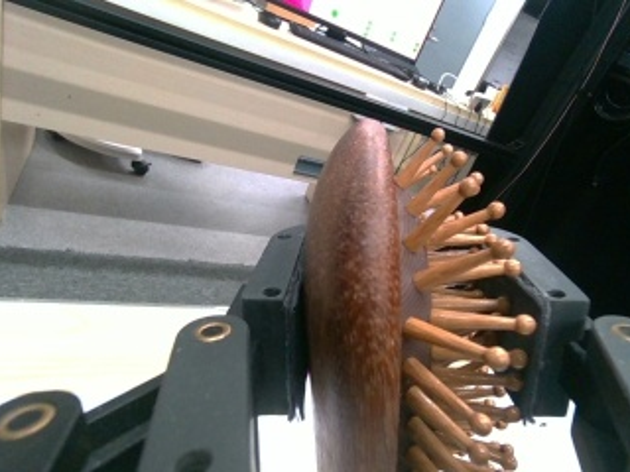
**distance from camera to the spot at pixel (126, 156)? Use m. Return JSON.**
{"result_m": 1.69}

**How far off is the spot at pixel (587, 223) from the spot at pixel (461, 89)? Use m. Return JSON.**
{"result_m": 0.71}

**How much farther from the camera is the spot at pixel (461, 89) than the spot at pixel (587, 223)? Use m. Return JSON.**
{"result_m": 0.38}

**i need the depth for the spot at pixel (24, 87)
Use m. Return JSON.**
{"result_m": 1.08}

**Could you estimate how far the spot at pixel (152, 46) is from the camera? Use m. Return JSON.**
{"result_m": 0.81}

**What's the depth to the spot at pixel (12, 160)? Use m. Return JSON.**
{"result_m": 1.30}

**How far would I have to move to get from the spot at pixel (126, 156) to the spot at pixel (337, 26) in a straight line? Use m. Return JSON.**
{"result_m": 0.93}

**In this picture, how far from the camera is the spot at pixel (337, 26)? Use m. Return JSON.**
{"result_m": 1.49}

